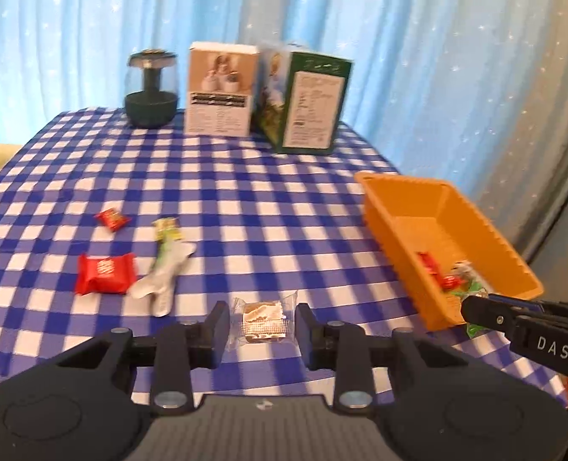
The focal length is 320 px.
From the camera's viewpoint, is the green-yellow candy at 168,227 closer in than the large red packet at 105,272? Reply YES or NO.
NO.
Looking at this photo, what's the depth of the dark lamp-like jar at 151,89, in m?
0.576 m.
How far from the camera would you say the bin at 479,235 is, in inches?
17.3 in.
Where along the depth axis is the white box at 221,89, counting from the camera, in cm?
57.3 cm.
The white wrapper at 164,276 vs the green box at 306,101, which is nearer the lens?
The white wrapper.
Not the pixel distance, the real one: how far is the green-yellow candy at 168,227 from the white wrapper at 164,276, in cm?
9.0 cm.
